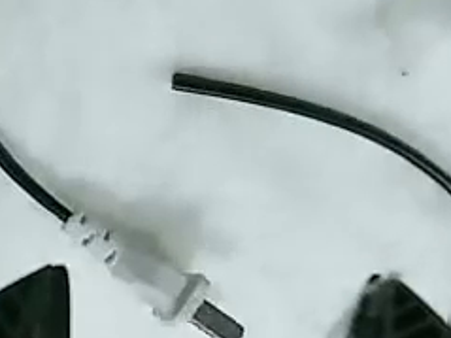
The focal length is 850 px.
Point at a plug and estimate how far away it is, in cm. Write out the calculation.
Location: (176, 295)
Edges: (78, 243), (242, 329)
Size in pixels = sqrt((242 - 78)**2 + (329 - 243)**2) = 185 px
Actual size ~ 5.0 cm
Distance = focal length * actual size / size in pixels = 850 * 5.0 / 185 = 23.0 cm
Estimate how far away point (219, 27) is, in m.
0.20
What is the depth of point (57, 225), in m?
0.22
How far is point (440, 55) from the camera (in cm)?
20.9
